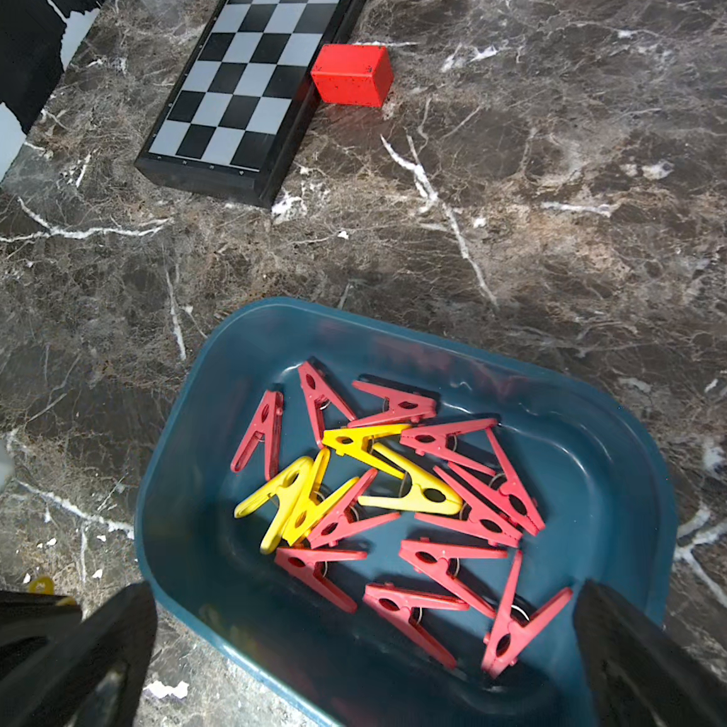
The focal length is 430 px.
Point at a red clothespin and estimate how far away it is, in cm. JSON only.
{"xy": [508, 630], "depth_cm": 21.1}
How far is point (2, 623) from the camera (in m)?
0.187
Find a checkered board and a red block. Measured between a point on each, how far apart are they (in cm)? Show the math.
Checkered board: at (226, 135), depth ≈ 35.7 cm
Red block: at (352, 69), depth ≈ 33.4 cm
Offset in the image plane ≈ 11.3 cm
Depth offset = 35.7 - 33.4 = 2.3 cm
Straight-line distance = √(offset in the image plane² + depth offset²) = √(11.3² + 2.3²) = 11.5 cm
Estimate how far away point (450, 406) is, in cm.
26.2
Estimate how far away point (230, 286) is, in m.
0.348
